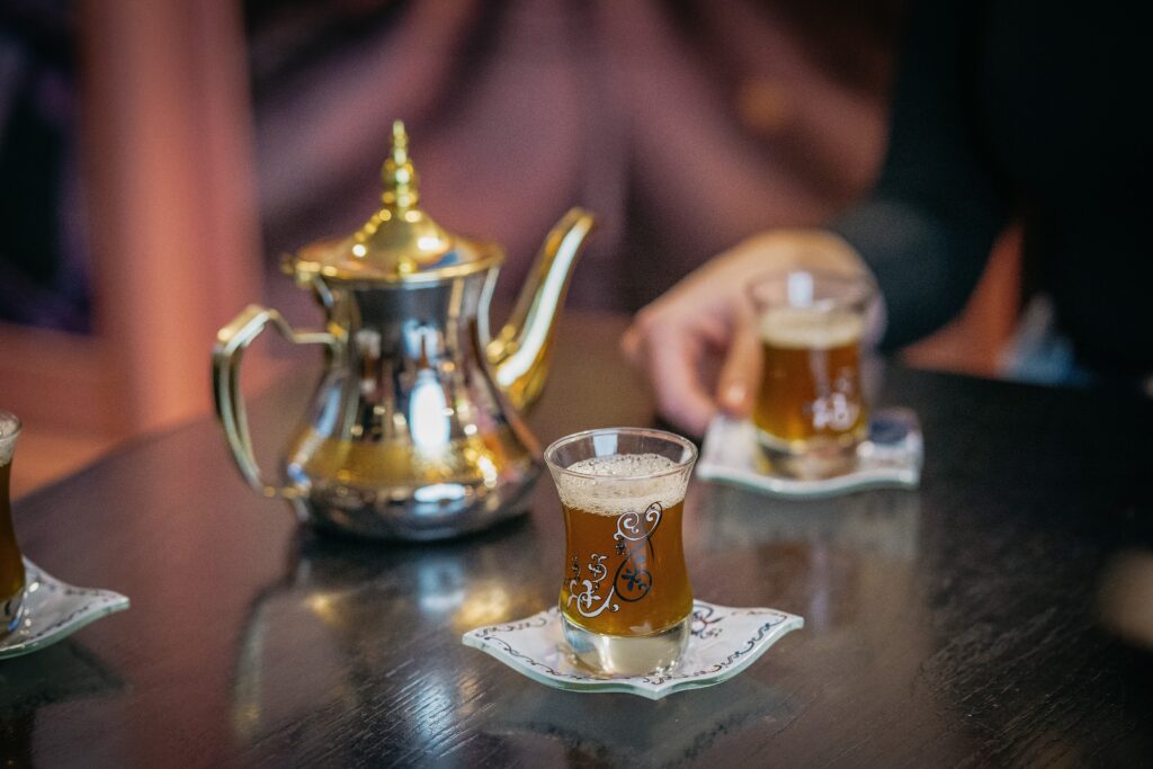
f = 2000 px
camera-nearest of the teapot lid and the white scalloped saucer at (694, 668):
The white scalloped saucer
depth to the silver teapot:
0.869 meters
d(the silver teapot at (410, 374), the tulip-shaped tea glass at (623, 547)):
0.159 meters
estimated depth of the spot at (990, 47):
1.298 meters
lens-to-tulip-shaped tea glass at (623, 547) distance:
0.756 meters
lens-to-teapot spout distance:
0.949 meters
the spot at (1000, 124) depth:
1.320 meters
